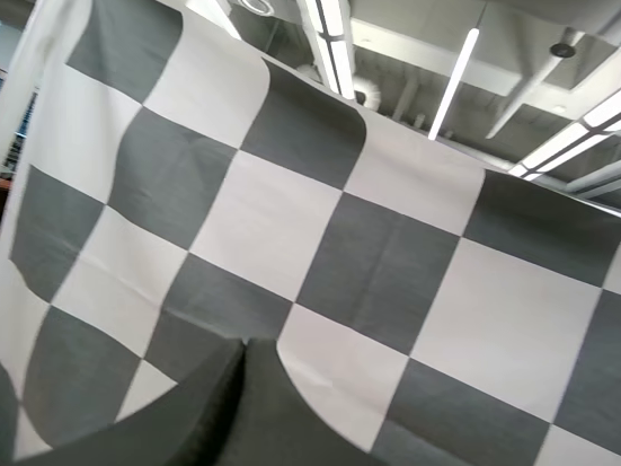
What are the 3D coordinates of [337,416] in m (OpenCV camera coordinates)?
(0.032, 0.221, 0.522)

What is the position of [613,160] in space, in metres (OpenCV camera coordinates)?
(2.404, -0.572, 3.500)

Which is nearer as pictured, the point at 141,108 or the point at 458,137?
the point at 141,108

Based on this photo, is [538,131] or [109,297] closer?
[109,297]

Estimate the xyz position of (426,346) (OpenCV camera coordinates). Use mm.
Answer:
(132, 130, 500)

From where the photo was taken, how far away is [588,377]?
453mm

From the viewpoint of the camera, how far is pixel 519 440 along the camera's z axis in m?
0.46

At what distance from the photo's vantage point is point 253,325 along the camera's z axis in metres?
0.55

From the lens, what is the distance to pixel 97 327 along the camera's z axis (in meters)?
0.57

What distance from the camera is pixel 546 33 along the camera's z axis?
244.7 centimetres

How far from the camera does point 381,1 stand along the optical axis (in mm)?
2693

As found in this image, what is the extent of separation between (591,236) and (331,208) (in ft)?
0.94

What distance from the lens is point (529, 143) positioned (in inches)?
141.49

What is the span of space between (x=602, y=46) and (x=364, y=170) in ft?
8.68

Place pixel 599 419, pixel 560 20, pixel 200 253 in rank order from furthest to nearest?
pixel 560 20, pixel 200 253, pixel 599 419

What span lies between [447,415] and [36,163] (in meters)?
0.62

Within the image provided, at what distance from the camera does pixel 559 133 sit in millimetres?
2491

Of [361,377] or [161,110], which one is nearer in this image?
[361,377]

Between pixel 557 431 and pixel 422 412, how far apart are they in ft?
0.44

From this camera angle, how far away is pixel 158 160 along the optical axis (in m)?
0.57

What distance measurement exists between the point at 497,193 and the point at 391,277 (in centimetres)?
15.4

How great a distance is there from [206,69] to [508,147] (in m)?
3.56

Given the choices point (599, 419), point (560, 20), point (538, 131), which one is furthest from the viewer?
point (538, 131)
